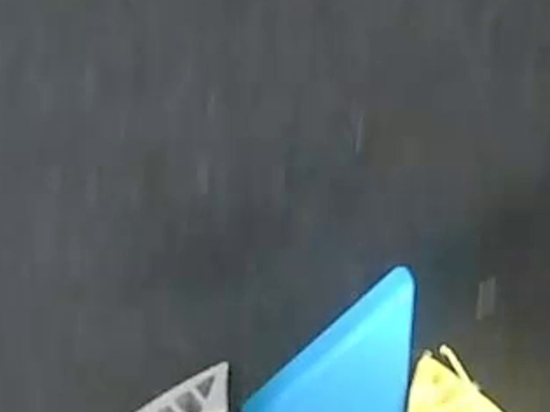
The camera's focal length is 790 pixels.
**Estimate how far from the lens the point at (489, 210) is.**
About 146 millimetres.

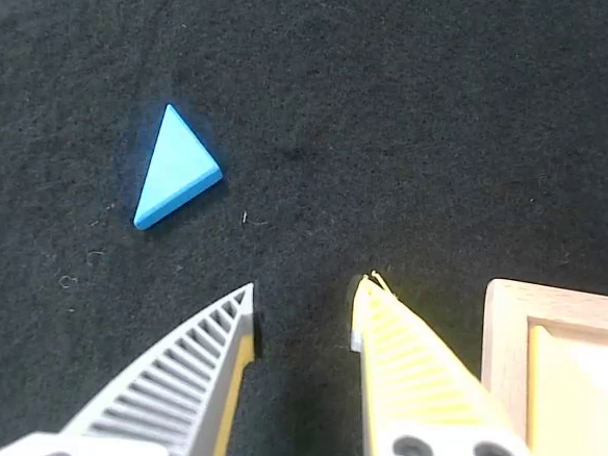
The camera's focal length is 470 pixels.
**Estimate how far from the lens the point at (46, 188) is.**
About 166 millimetres.

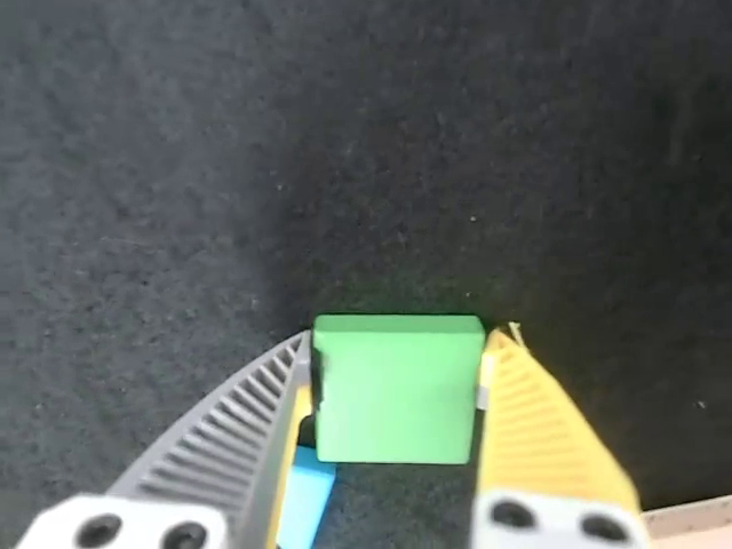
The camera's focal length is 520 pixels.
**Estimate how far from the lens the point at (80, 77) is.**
About 92 millimetres.

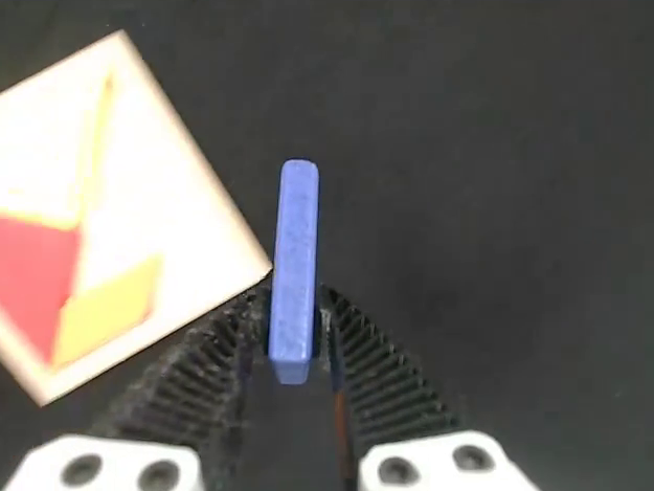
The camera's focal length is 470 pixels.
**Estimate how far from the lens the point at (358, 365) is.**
About 100 millimetres.

